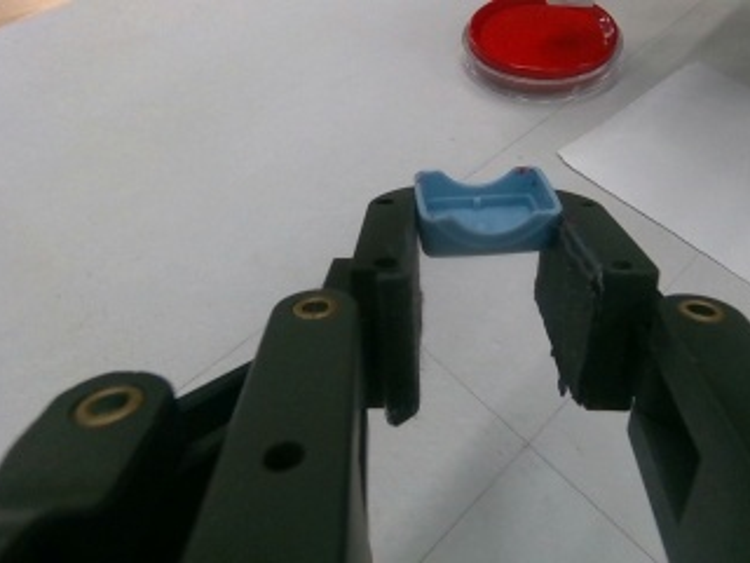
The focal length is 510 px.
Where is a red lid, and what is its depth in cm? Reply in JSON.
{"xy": [537, 41], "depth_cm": 25.4}
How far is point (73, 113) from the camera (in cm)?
25.3
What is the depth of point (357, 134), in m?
0.237
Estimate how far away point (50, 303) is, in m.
0.187
